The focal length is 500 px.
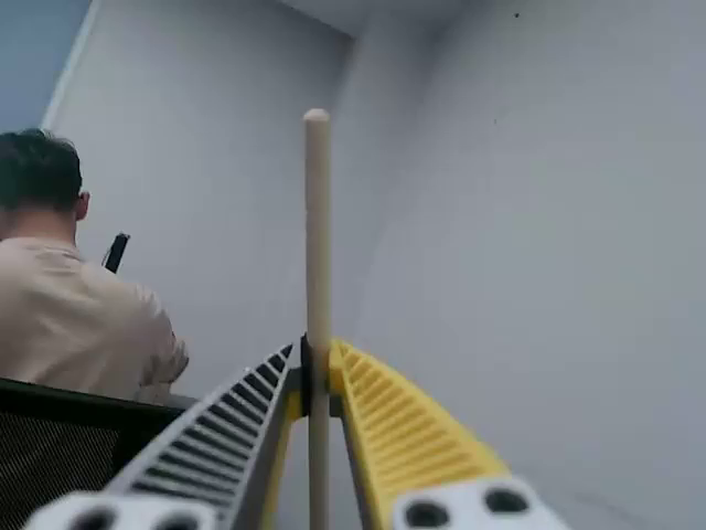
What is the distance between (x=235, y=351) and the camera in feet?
6.193

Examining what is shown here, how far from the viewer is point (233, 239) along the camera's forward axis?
1918mm

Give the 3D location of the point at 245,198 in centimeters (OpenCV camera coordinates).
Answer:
(-37.0, -23.4, 194.0)

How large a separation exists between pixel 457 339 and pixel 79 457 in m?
0.856

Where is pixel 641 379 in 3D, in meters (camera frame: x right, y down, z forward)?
(0.472, 0.189, 0.791)

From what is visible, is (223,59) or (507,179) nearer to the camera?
(507,179)

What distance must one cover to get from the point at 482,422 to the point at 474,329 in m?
0.214

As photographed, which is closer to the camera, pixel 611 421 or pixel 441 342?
pixel 611 421

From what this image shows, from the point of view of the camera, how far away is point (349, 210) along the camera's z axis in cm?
180.1

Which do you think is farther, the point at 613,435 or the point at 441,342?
the point at 441,342

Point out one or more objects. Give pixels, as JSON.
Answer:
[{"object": "black mesh", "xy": [50, 453]}]

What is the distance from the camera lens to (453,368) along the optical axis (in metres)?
1.208

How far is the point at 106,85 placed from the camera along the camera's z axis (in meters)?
1.833

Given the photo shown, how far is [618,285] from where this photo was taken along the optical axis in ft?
2.892

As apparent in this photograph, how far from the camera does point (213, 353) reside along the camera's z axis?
1865 millimetres

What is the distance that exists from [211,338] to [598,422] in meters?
1.378

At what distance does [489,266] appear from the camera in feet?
3.967

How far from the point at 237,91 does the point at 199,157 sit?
308mm
